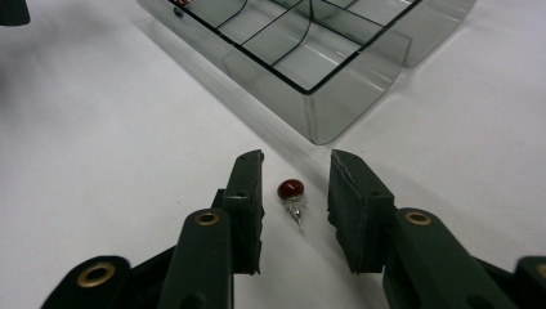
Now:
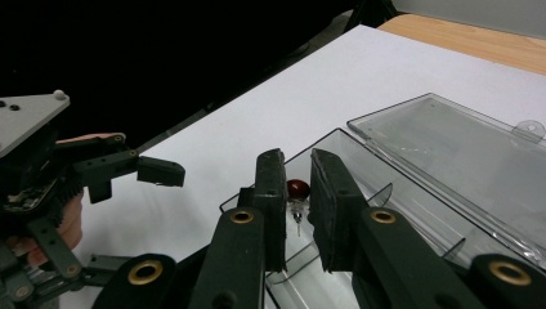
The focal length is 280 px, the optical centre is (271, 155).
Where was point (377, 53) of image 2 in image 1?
out of view
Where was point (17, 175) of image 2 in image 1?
out of view
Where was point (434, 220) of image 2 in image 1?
out of view
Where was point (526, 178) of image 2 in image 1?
out of view
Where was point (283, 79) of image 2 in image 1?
out of view
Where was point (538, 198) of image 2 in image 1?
out of view
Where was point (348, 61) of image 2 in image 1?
out of view
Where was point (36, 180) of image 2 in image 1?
out of view
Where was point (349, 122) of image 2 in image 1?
out of view
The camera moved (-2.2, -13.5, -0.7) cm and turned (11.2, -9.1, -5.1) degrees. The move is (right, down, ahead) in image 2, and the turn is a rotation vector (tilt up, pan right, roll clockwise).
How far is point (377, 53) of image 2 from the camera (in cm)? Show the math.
Match in image 1: out of view, so can't triangulate
Depth by eye ≈ 37.5 cm
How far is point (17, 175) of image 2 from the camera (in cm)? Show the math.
Match in image 1: out of view, so can't triangulate
Depth by eye ≈ 16.9 cm
